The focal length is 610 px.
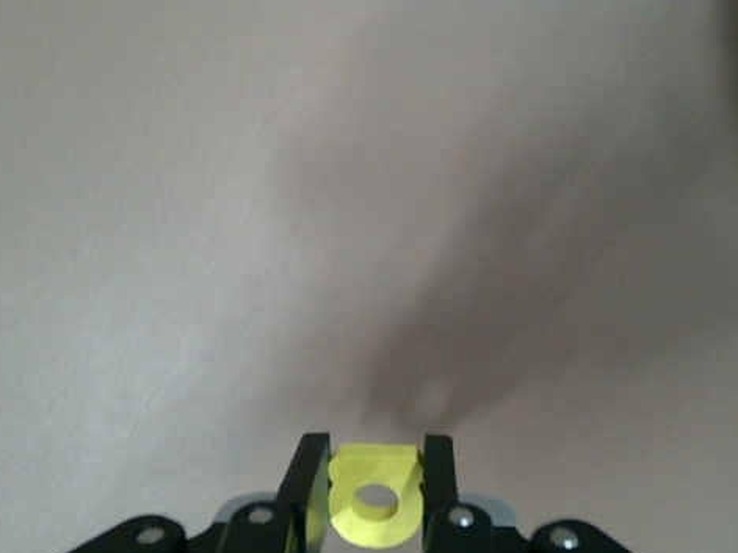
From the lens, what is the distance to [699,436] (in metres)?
0.20

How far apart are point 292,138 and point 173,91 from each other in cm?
3.8

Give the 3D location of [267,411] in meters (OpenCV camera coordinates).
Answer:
(-0.032, 0.043, 0.198)

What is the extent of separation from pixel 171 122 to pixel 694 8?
0.17 m

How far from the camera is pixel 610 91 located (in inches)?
7.16

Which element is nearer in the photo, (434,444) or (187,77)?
(434,444)

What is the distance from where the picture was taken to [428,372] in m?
0.20

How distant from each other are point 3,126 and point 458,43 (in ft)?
0.46

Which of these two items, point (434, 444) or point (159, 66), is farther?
point (159, 66)

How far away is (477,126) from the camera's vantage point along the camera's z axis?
18.5 cm

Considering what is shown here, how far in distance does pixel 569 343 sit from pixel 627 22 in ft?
0.34

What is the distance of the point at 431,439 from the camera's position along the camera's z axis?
0.15m

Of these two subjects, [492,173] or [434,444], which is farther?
[492,173]

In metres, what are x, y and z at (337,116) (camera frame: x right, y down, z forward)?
(-0.009, -0.049, 0.186)

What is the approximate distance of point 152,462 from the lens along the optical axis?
201 millimetres

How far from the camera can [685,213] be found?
0.610ft

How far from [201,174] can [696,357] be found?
0.556 feet

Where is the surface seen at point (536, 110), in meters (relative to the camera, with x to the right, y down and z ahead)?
(0.052, -0.052, 0.184)

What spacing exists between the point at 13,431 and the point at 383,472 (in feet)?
0.41

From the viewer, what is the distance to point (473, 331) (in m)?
0.19

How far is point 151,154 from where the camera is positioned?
18.9 cm
